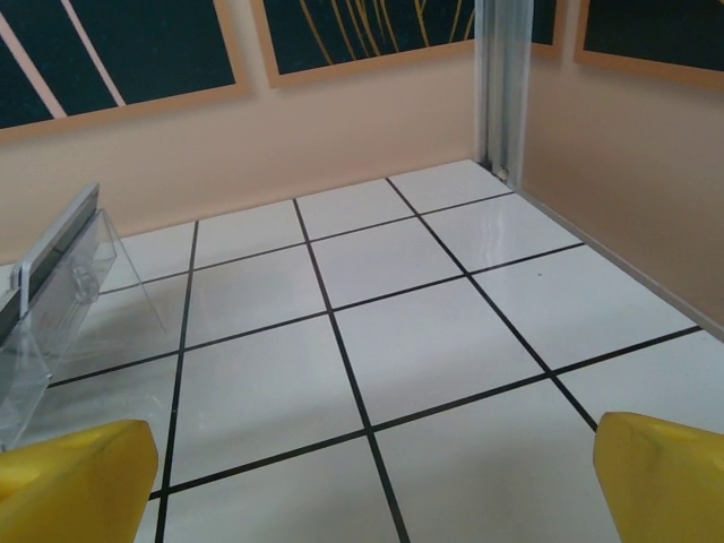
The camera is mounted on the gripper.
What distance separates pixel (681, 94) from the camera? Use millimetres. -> 294
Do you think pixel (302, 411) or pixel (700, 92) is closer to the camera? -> pixel (302, 411)
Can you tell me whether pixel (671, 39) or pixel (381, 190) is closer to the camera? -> pixel (671, 39)
